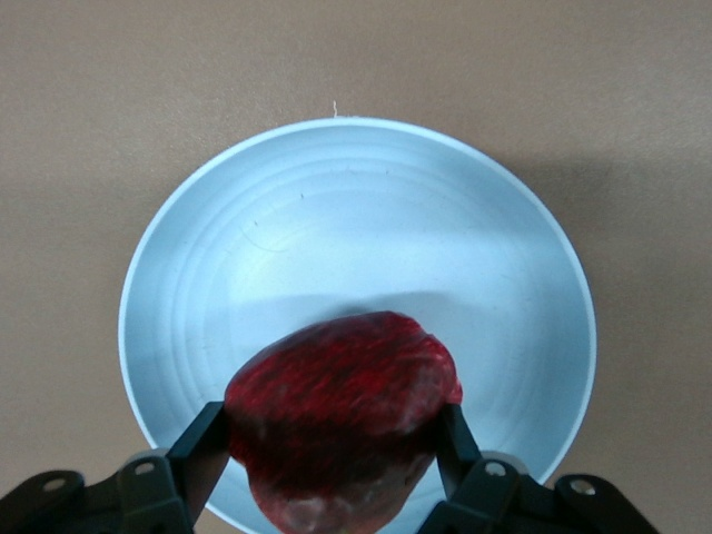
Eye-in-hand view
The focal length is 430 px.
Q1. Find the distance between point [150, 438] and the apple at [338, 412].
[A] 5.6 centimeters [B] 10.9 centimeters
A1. B

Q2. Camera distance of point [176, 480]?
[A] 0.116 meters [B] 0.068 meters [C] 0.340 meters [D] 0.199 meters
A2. A

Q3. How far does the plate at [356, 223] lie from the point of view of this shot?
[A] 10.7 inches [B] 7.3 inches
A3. B

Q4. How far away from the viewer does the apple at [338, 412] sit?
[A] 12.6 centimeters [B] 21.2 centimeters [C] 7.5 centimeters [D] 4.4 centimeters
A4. A

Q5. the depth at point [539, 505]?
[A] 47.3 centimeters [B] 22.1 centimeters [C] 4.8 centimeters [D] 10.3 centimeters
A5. D

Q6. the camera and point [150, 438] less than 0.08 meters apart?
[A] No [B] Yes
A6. A

